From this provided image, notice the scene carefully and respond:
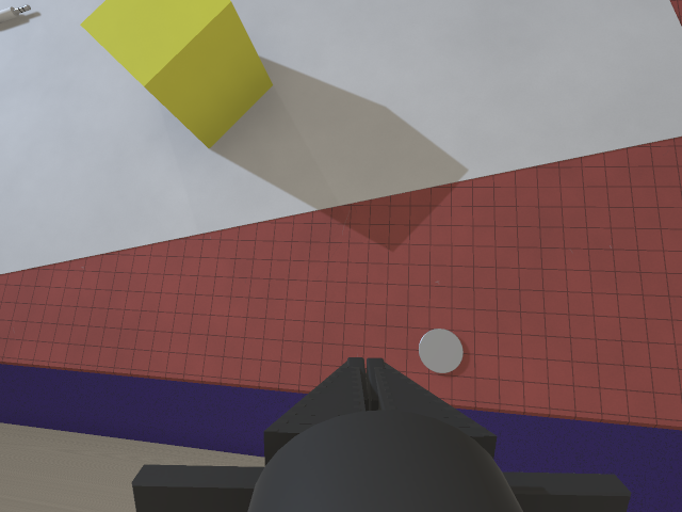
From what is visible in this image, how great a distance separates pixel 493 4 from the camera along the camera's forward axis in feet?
0.726

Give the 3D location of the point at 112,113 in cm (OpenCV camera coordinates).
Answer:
(-17.0, -10.6, 25.1)

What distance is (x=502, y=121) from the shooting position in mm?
205

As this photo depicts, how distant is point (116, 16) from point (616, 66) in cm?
28.7

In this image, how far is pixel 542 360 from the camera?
0.177 meters

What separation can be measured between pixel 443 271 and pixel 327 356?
0.083 meters

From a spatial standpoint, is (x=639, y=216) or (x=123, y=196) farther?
(x=123, y=196)

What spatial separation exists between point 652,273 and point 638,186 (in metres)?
0.049

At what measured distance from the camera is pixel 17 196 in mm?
249

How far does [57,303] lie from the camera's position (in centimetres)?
22.7

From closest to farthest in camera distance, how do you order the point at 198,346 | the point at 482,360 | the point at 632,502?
1. the point at 482,360
2. the point at 198,346
3. the point at 632,502

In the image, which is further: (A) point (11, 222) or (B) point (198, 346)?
(A) point (11, 222)

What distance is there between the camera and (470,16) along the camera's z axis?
0.729ft

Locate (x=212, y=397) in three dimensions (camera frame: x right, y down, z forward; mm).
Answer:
(-351, 386, 921)

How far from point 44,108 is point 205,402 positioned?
0.848 meters

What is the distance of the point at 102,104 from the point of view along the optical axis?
0.833 ft

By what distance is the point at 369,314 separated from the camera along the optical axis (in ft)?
0.638

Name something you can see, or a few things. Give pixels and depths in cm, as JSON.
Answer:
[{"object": "plug", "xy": [12, 13], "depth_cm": 28.1}, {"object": "block", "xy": [185, 58], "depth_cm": 17.7}, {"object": "coin", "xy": [440, 350], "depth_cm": 18.3}]
